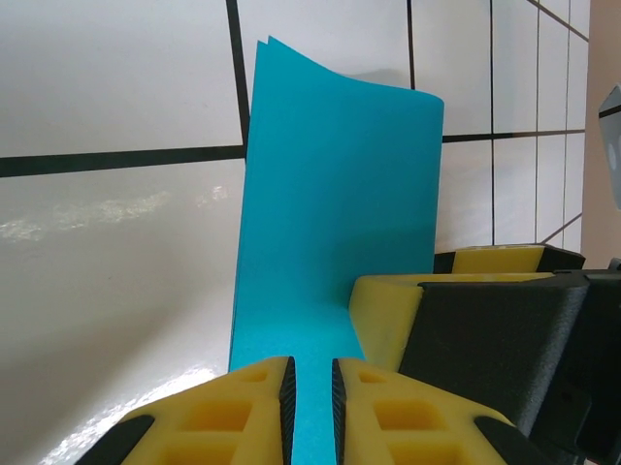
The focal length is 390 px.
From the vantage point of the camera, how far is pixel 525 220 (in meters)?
0.31

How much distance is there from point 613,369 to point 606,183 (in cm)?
51.8

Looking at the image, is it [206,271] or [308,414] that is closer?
[206,271]

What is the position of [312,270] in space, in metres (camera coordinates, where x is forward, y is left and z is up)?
(0.138, -0.002, -0.013)

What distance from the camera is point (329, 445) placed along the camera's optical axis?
147 millimetres

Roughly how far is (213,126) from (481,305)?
8.7cm

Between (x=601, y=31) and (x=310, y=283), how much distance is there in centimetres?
53.1

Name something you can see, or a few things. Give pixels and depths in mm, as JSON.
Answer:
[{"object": "paper", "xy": [310, 373], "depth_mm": 141}]

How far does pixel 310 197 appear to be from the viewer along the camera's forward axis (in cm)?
13.5

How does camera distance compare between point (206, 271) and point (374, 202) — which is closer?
point (206, 271)

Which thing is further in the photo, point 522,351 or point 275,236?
point 275,236

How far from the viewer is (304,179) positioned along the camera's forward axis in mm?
134

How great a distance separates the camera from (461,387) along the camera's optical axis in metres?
0.10

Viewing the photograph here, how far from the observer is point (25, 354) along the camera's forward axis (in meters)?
0.08

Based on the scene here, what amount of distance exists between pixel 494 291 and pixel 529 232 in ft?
0.89

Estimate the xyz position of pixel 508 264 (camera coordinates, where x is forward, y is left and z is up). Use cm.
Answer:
(17.7, -9.3, -1.4)

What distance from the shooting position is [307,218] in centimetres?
13.5

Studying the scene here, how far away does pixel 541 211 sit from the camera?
13.62 inches
